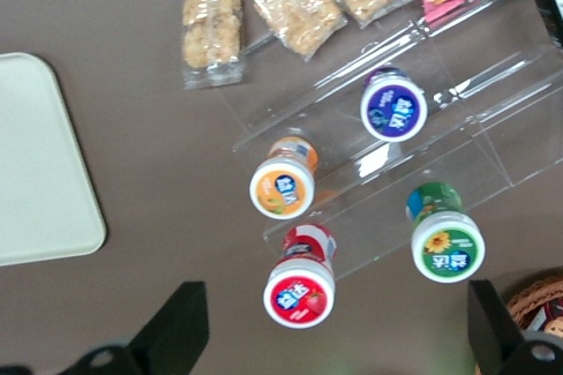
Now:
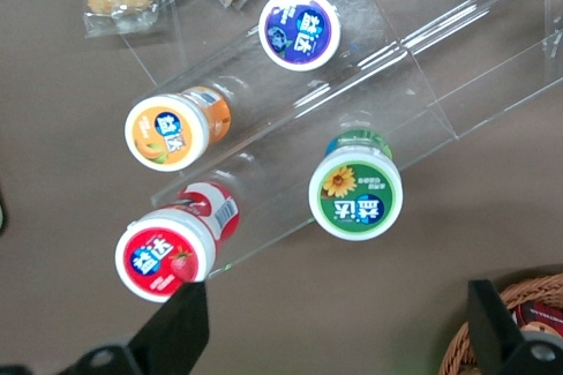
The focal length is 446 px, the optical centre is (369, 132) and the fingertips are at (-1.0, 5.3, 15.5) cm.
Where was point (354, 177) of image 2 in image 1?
[449, 239]
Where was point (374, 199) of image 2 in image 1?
[463, 253]
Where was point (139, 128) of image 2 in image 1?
[261, 187]
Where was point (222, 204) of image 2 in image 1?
[327, 244]
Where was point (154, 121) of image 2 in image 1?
[274, 182]
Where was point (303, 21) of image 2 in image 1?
[398, 104]
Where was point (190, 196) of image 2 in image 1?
[305, 240]
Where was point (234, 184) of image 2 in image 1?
[331, 224]
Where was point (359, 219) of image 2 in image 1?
[451, 268]
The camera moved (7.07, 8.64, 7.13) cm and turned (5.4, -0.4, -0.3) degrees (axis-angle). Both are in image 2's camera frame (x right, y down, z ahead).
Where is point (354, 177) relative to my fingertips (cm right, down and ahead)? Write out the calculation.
Match in image 1: (449, 239)
Lens distortion: small
Corrected for the turn = (449, 239) rotated by (-5.4, 0.4, 0.3) degrees = (454, 285)
Disparity in y = 285 − 177 = 108 px
Pixels from centre = 285 − 132 = 153 px
Depth = (focal length × move down − pixels from centre × move ahead) / disparity = (446 × 8.64 − 153 × 7.13) / 108 = (3853.44 − 1090.89) / 108 = 2762.55 / 108 = 25.6 cm
Right of the camera = (x − centre x) × depth / focal length = (354 − 369) × 25.6 / 446 = -0.9 cm
Down from the camera = (y − centre y) × depth / focal length = (177 − 132) × 25.6 / 446 = 2.6 cm
From the fingertips = (right, down, depth) − fingertips = (-0.9, 2.6, 25.6) − (-1.0, 5.3, 15.5) = (0.1, -2.7, 10.1) cm
Between the fingers? no
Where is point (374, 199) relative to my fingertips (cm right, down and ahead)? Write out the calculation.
Match in image 1: (463, 253)
Lens distortion: small
Corrected for the turn = (463, 253) rotated by (-5.4, 0.4, 0.3) degrees = (468, 300)
Disparity in y = 300 − 199 = 101 px
Pixels from centre = 300 − 132 = 168 px
Depth = (focal length × move down − pixels from centre × move ahead) / disparity = (446 × 8.64 − 168 × 7.13) / 101 = (3853.44 − 1197.84) / 101 = 2655.6 / 101 = 26.3 cm
Right of the camera = (x − centre x) × depth / focal length = (374 − 369) × 26.3 / 446 = 0.3 cm
Down from the camera = (y − centre y) × depth / focal length = (199 − 132) × 26.3 / 446 = 4.0 cm
From the fingertips = (right, down, depth) − fingertips = (0.3, 4.0, 26.3) − (-1.0, 5.3, 15.5) = (1.3, -1.3, 10.8) cm
Between the fingers? no
